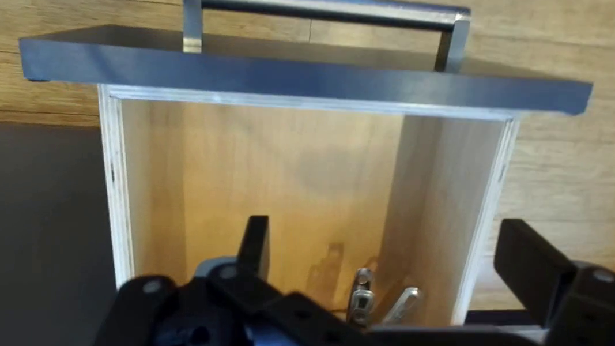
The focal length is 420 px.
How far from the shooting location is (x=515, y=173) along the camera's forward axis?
4.317 ft

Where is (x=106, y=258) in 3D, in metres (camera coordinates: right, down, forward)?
(-0.245, 0.104, 0.510)

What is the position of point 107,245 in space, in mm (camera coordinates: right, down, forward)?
(-258, 94, 541)

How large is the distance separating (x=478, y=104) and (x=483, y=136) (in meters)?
0.062

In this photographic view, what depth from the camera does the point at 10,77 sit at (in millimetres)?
1055

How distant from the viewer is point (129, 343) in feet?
0.282

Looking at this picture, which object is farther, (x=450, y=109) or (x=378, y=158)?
(x=378, y=158)

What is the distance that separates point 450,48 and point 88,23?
40.93 inches

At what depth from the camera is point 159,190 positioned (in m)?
0.357

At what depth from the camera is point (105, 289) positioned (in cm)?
45.1

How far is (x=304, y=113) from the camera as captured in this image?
0.352 metres

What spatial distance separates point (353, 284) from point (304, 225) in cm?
7.2

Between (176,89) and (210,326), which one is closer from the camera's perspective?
(210,326)

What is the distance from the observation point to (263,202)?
375 mm

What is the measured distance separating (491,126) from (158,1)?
3.201 feet

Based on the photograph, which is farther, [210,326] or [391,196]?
[391,196]

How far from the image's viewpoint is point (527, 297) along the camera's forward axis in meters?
0.136
